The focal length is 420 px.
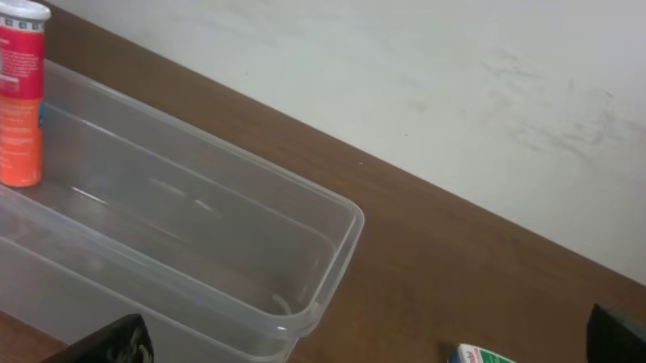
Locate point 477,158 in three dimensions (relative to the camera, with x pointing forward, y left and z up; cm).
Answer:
(59.6, -22.5, 3.4)

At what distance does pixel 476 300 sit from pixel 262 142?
1.055 feet

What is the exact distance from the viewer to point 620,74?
19.76 inches

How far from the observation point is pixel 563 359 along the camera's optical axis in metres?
0.383

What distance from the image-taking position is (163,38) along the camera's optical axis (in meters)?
0.688

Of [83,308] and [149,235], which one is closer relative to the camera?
[83,308]

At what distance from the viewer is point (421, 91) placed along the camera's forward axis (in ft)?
1.918

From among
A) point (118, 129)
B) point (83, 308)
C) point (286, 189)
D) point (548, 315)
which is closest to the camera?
point (83, 308)

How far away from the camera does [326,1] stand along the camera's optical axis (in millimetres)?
583

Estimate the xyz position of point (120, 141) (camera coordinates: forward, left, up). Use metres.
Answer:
(0.331, 0.154, 0.031)

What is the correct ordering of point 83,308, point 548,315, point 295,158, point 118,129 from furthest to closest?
point 295,158, point 548,315, point 118,129, point 83,308

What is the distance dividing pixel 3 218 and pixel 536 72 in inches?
22.13

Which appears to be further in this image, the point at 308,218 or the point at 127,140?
the point at 127,140

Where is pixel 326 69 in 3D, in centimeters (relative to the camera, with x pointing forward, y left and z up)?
(61.8, -0.6, 16.5)

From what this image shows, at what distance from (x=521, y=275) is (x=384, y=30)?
36.6cm

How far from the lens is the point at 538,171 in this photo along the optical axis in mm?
578

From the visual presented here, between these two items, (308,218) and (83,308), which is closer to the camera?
(83,308)

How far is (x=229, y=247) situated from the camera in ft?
1.120

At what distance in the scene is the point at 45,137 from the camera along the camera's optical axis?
1.154 ft

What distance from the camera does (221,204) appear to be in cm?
32.6

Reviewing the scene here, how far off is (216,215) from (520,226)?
18.48 inches

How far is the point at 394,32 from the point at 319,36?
4.29 inches

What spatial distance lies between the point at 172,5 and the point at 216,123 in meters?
0.241
